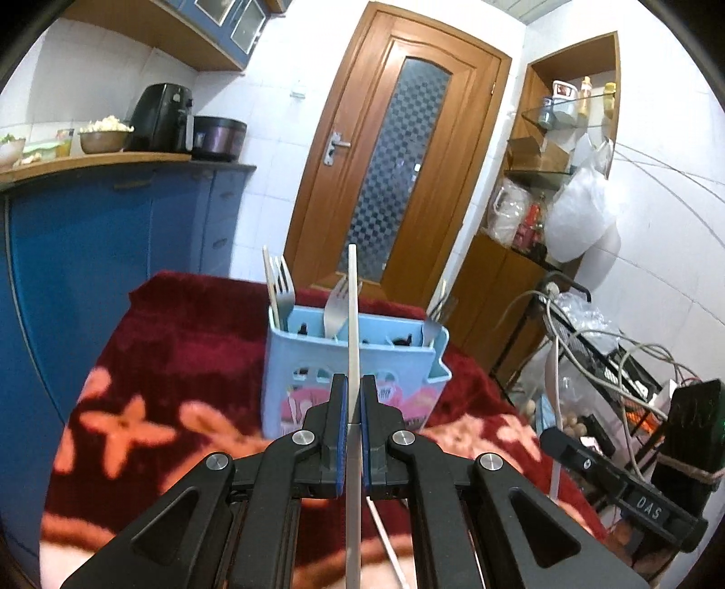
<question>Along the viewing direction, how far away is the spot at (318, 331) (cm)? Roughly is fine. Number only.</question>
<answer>27</answer>
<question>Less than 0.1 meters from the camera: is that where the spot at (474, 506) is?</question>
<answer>Yes.</answer>
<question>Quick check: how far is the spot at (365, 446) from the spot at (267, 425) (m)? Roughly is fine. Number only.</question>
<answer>0.19</answer>
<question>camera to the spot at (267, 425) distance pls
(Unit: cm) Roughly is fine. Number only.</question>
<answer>24</answer>
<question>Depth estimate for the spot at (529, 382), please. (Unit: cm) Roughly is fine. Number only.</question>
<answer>57</answer>
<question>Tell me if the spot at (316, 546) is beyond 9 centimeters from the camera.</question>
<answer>Yes.</answer>
